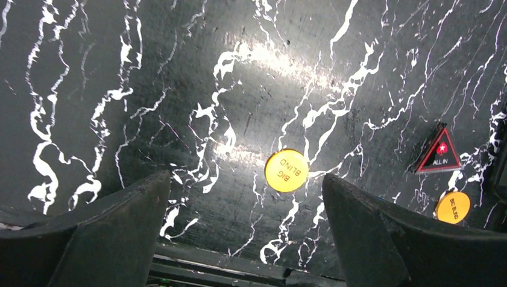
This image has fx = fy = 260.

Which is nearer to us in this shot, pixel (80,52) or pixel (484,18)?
The nearer one is pixel (80,52).

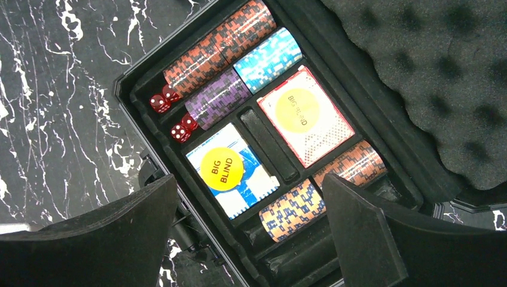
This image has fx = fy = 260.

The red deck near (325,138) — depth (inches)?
11.0 inches, roughly.

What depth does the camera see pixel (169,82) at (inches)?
About 11.1 inches from the camera.

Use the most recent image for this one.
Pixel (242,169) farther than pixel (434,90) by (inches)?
Depth difference is 2.4 inches.

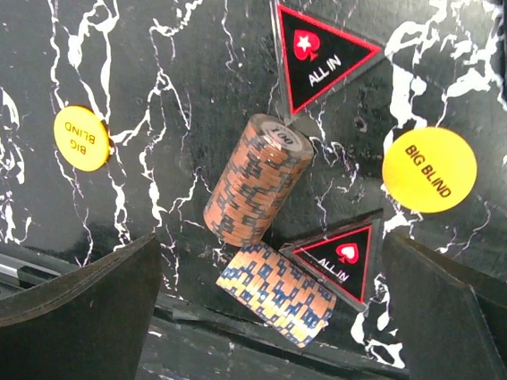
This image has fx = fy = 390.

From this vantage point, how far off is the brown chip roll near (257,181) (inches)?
The brown chip roll near (257,181) sits about 8.1 inches away.

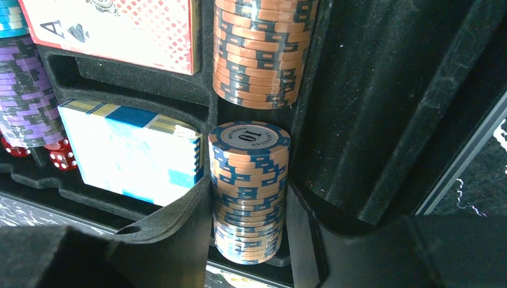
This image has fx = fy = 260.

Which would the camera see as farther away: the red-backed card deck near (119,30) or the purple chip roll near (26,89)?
I think the purple chip roll.

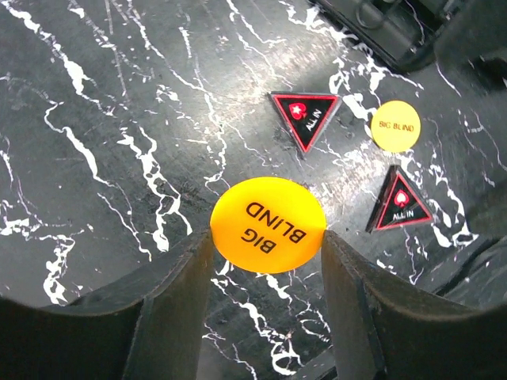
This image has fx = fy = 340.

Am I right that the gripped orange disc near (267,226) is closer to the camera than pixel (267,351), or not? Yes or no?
yes

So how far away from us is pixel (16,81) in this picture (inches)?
Around 11.9 inches.

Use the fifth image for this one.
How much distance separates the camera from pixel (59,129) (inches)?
Maybe 12.1 inches.

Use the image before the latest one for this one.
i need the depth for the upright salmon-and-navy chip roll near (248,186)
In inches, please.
About 4.7 inches from the camera.

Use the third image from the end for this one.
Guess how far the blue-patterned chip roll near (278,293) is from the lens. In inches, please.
Looks like 9.1 inches.

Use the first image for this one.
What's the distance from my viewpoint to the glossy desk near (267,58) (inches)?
10.2 inches or so.

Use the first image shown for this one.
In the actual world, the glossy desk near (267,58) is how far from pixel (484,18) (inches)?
About 9.7 inches, straight-line.

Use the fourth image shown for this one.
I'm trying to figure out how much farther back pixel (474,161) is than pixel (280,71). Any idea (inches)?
Pixel (474,161) is farther by 1.7 inches.

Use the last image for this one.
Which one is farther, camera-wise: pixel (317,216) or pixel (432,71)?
Pixel (432,71), it's more distant.

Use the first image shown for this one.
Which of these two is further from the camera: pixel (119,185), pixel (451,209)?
Looks like pixel (451,209).

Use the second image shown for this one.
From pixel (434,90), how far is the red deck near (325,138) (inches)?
My estimate is 4.2 inches.

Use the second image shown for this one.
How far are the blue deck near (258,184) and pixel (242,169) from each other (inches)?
Straight line: 1.0 inches.

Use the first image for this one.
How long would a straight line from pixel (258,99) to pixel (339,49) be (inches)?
Best guess: 3.9 inches.

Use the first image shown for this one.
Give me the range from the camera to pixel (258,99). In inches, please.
Depth: 10.6 inches.

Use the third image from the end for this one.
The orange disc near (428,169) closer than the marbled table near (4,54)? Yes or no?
yes

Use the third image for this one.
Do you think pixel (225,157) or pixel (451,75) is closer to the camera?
Pixel (451,75) is nearer the lens.

